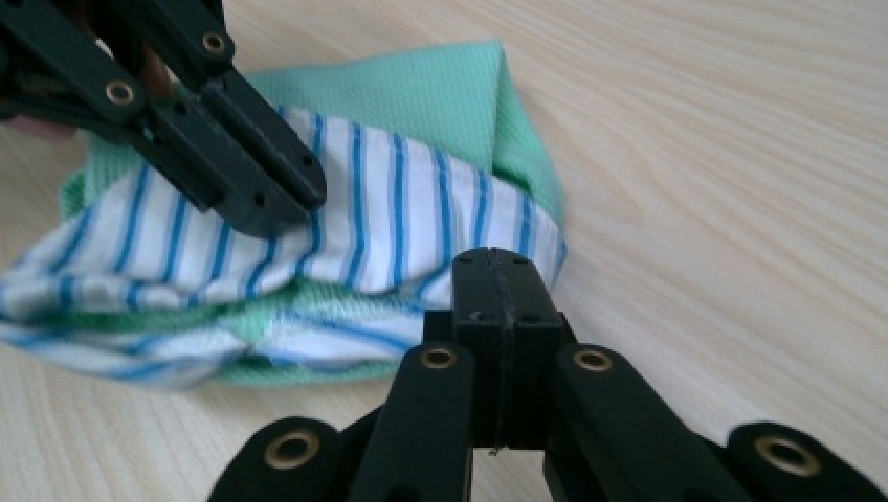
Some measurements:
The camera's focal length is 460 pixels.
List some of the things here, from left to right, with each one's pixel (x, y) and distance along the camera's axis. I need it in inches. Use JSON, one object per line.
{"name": "blue white striped cloth", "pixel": [143, 287], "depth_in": 5.3}
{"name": "green cloth", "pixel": [461, 101], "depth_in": 6.4}

